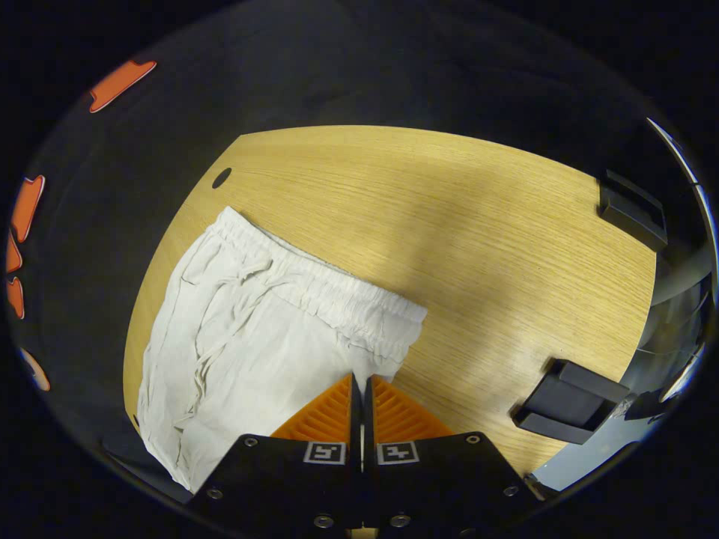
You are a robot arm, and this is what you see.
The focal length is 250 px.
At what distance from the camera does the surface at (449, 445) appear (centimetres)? 5.9 centimetres
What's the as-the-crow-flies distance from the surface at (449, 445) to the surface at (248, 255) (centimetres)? 25.5 centimetres
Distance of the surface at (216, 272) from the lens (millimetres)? 257 millimetres
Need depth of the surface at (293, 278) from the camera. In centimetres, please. 20.8 centimetres
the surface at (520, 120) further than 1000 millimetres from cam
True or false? False
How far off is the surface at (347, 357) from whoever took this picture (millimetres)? 162 millimetres
